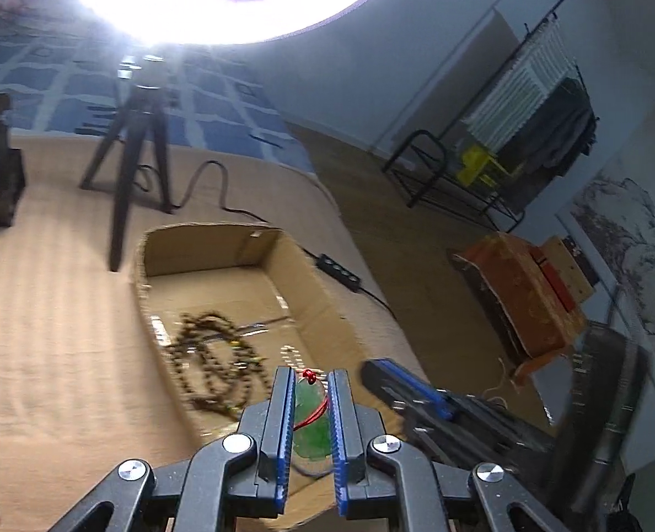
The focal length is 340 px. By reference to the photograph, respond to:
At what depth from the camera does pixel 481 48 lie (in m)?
1.696

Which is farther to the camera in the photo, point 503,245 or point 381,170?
point 381,170

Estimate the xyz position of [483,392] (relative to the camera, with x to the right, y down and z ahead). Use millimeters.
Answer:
(589, 459, 1105)

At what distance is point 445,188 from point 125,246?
2.474 meters

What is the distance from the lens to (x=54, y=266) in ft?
0.803

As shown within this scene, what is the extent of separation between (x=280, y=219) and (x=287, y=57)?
4.399 feet

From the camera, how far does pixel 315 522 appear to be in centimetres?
23.2

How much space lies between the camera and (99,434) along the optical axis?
0.610 feet

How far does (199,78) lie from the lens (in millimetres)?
748

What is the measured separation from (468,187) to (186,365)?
2.139 m

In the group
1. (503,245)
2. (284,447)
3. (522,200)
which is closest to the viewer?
(284,447)

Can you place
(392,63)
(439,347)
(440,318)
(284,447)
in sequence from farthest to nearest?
1. (392,63)
2. (440,318)
3. (439,347)
4. (284,447)

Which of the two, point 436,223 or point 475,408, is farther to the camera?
point 436,223

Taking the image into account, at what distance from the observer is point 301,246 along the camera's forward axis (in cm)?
48.2

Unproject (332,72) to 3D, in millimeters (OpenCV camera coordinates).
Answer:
(37, -1026, 1590)

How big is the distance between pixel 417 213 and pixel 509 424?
1.766 m

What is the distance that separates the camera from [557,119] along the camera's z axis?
1.674 meters

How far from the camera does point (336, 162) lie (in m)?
1.709

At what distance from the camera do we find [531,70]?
4.682 feet

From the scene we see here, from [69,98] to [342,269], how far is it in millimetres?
572

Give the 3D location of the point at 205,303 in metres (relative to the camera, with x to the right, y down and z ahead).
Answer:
(-0.120, 0.036, 0.317)

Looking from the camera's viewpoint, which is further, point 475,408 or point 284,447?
point 475,408

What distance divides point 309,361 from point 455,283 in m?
1.367
